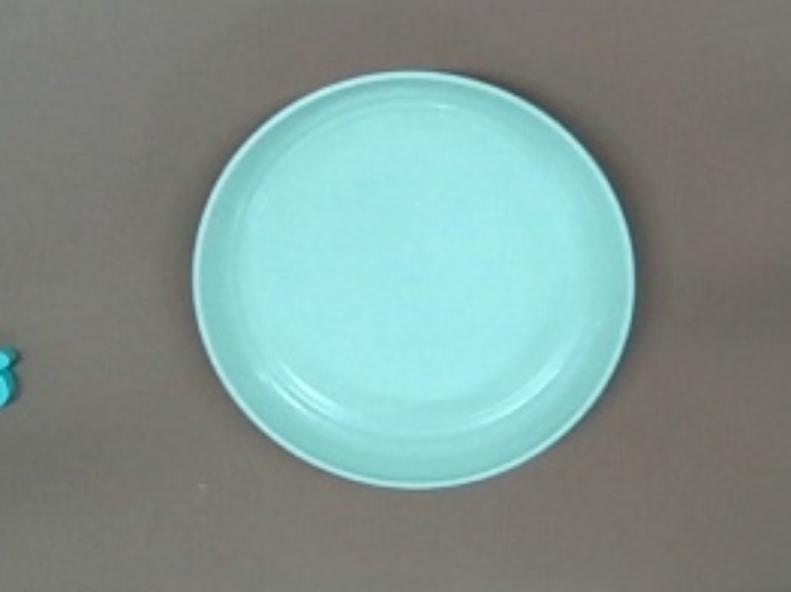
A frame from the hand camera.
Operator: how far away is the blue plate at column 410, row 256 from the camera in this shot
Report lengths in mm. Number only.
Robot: 543
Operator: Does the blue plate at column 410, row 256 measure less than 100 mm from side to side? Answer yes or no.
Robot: no
